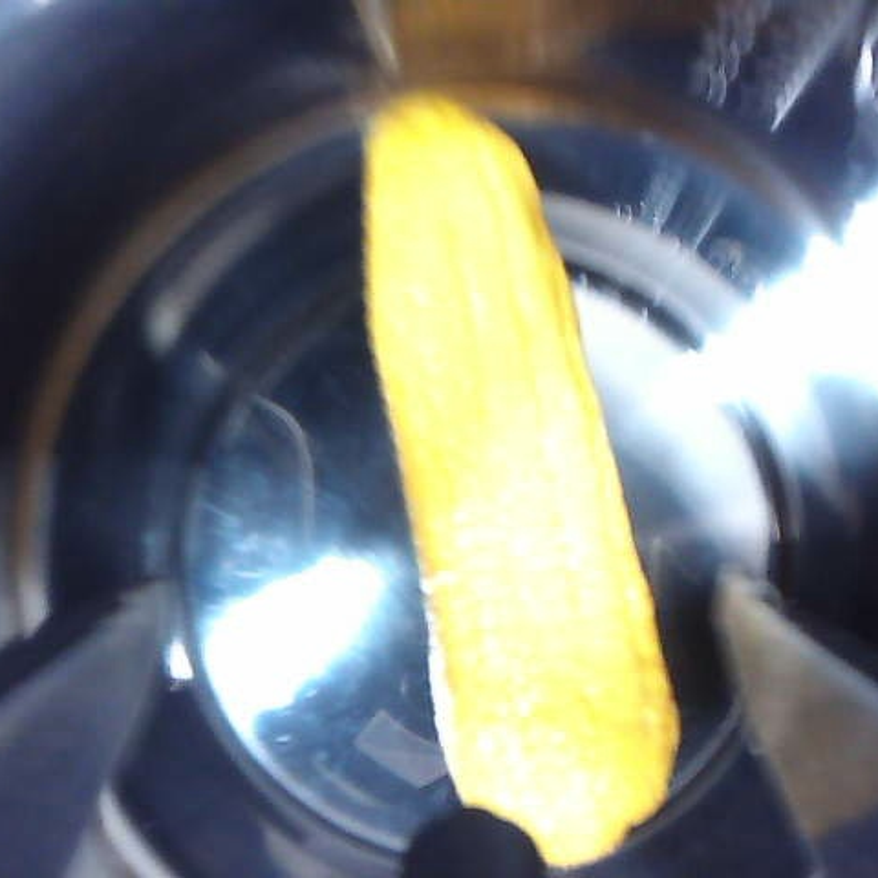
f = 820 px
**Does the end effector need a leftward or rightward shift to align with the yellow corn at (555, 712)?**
Right.

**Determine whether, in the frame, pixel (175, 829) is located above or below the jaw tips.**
Below.

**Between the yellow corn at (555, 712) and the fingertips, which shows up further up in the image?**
The fingertips.

